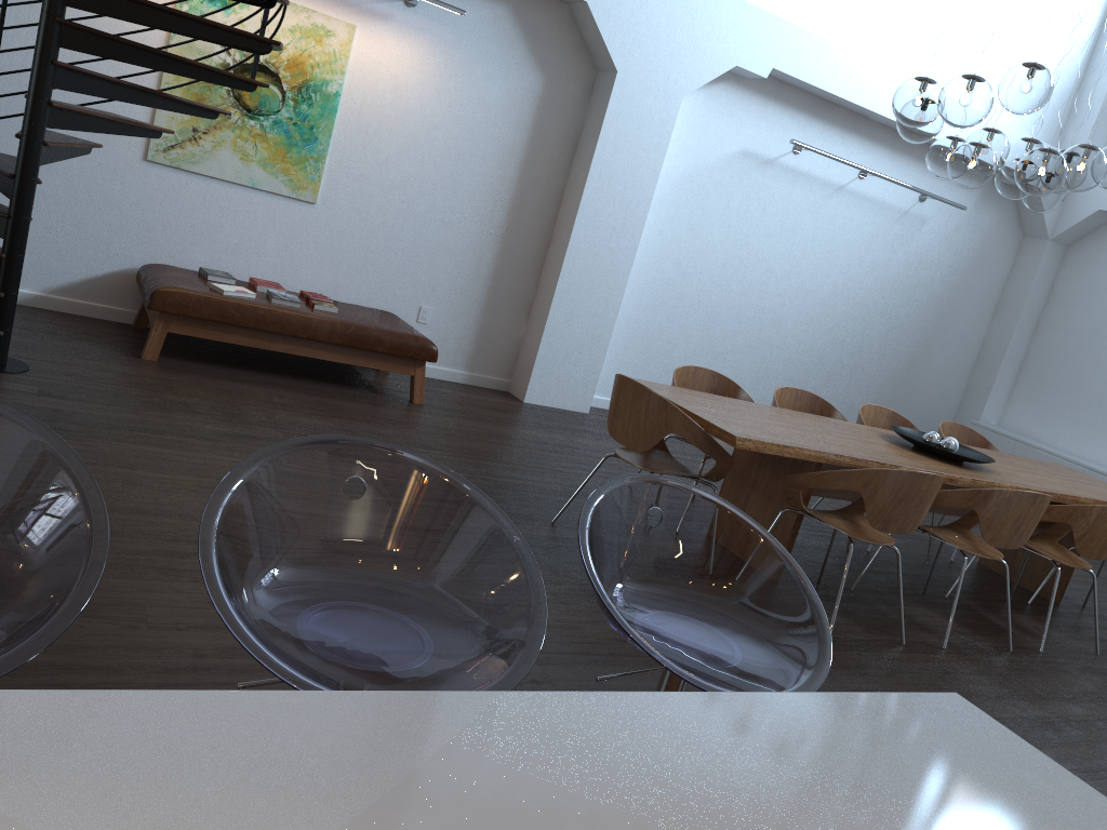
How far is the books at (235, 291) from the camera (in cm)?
588.8
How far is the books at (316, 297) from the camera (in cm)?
651.8
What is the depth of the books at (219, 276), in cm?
621.0
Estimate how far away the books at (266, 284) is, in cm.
635.1
